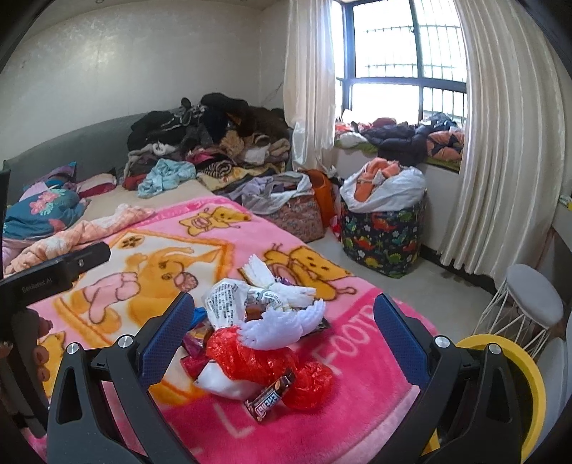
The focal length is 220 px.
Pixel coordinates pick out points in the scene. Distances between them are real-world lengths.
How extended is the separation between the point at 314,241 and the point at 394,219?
674 mm

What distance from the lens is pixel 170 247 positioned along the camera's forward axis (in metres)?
0.52

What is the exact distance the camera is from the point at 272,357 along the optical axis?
196 mm

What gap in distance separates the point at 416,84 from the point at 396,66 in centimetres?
32.9

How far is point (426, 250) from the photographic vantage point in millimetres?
1278

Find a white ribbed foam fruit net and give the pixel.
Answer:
[282,328]

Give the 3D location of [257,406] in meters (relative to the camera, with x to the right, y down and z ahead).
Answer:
(-0.028, 0.176, 0.171)

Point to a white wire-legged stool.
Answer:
(529, 296)

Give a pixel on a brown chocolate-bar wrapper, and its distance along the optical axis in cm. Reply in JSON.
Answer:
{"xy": [270, 394], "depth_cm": 17.0}

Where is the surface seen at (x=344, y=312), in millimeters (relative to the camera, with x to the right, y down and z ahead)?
(98, 130, 338)

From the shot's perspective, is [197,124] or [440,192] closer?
[440,192]

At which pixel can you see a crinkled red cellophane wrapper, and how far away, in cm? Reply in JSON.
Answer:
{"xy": [250, 357], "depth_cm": 19.0}

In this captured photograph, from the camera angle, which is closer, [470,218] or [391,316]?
[391,316]

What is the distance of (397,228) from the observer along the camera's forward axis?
103.2cm

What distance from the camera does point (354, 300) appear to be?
360 mm

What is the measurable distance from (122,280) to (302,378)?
1.392 feet

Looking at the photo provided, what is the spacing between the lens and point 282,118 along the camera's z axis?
6.146ft

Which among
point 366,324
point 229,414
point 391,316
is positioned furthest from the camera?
point 366,324

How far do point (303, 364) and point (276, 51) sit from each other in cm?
279.4

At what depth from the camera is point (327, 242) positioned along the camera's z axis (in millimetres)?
1563

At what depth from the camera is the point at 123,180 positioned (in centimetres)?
124.1
